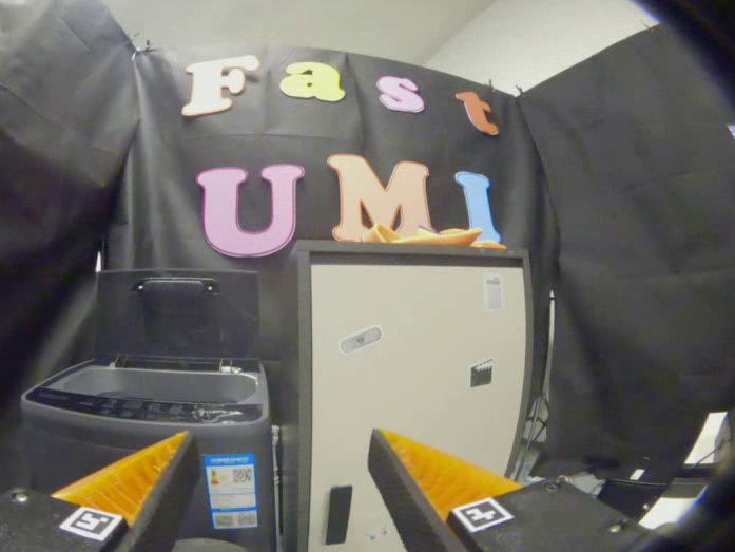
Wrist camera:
Say which is more distant from the camera: the tall beige cabinet at pixel (411,400) or the dark grey top-loading washing machine at pixel (153,431).
A: the dark grey top-loading washing machine B: the tall beige cabinet
B
Which sits in front relative to the camera, the orange garment at pixel (427,238) or point (571,278)?
A: the orange garment at pixel (427,238) B: point (571,278)
A
How far are point (85,500) and the tall beige cabinet at pixel (411,400) from each other?
A: 411 mm B: 280 mm C: 602 mm
A
So how far is the orange garment at pixel (427,238) from point (122,442)?
A: 1093 mm B: 740 mm C: 501 mm D: 1614 mm
C
At what distance from the camera does point (0,363) appear?
A: 174 mm B: 93 mm C: 329 mm D: 49 mm
C
I'm trying to figure out how much farther back point (122,442) is than point (85,500). Any idea?
A: 625 mm B: 149 mm C: 240 mm D: 388 mm
C
Is it more than 500 mm from the camera to point (294,155)?
A: Yes B: No
A
